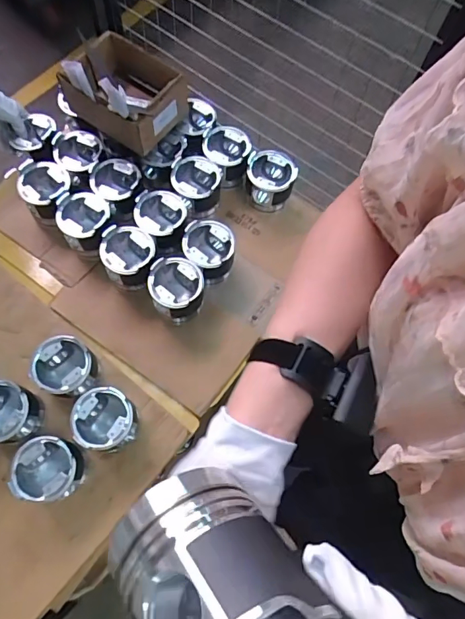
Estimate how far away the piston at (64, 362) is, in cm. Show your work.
Endpoints: (30, 365), (98, 365)
Physical size ≈ 11.9 cm
Size in pixels = 98 − 30 = 68 px
Focal length ≈ 460 px
Depth = focal length × physical size / size in pixels = 460 × 11.9 / 68 = 80.5 cm
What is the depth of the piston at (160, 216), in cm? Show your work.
Endpoints: (133, 213), (187, 213)
Physical size ≈ 10.9 cm
Size in pixels = 187 − 133 = 54 px
Depth = focal length × physical size / size in pixels = 460 × 10.9 / 54 = 92.9 cm
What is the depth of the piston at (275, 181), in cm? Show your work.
Endpoints: (271, 150), (271, 212)
Physical size ≈ 13.0 cm
Size in pixels = 212 − 150 = 62 px
Depth = focal length × physical size / size in pixels = 460 × 13.0 / 62 = 96.5 cm
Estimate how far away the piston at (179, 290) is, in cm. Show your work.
Endpoints: (177, 257), (177, 324)
Physical size ≈ 12.8 cm
Size in pixels = 324 − 257 = 67 px
Depth = focal length × physical size / size in pixels = 460 × 12.8 / 67 = 87.9 cm
